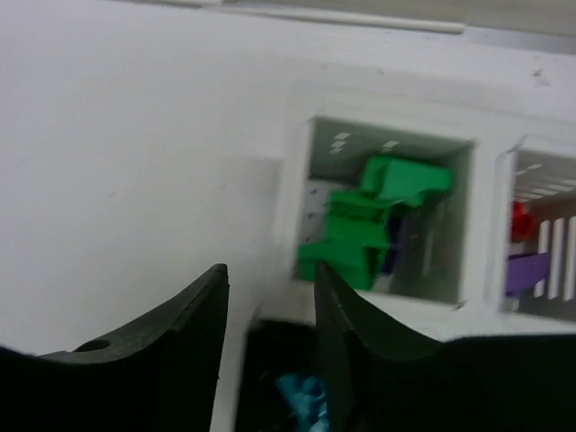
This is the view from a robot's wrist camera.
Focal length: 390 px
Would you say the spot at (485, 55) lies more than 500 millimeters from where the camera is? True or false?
False.

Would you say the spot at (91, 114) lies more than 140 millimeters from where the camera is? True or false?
True.

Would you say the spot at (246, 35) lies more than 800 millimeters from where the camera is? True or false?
False.

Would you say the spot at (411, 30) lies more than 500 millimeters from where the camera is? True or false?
False.

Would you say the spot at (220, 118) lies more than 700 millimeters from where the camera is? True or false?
False.

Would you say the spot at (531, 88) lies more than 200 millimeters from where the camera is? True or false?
True.

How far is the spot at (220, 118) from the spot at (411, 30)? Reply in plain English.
Just about 177 millimeters.

